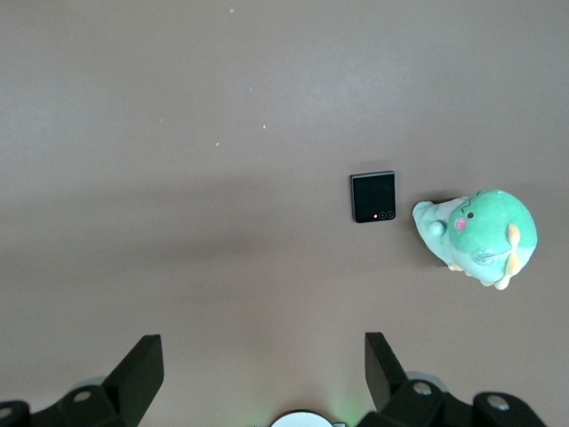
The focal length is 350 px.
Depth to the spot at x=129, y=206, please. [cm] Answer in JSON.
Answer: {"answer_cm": 59.4}
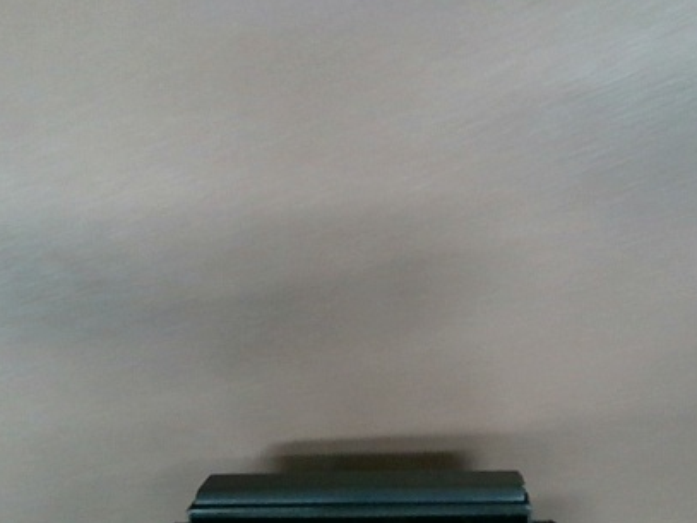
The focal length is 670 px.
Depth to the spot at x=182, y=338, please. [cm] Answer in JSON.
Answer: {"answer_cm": 16.5}
